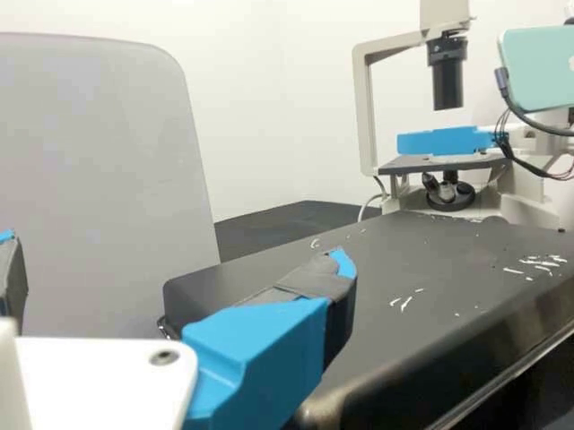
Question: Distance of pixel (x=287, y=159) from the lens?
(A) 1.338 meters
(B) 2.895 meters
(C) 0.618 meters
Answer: (A)

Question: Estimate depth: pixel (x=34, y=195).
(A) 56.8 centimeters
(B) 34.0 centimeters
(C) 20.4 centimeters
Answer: (B)

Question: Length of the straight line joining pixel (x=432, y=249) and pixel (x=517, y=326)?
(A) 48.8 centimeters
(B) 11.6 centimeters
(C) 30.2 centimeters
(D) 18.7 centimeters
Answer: (B)

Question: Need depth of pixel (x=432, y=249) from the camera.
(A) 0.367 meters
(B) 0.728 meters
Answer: (A)

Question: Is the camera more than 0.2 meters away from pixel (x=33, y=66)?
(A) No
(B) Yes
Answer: (B)

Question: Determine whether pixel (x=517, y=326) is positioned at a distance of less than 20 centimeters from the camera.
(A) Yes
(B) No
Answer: (B)

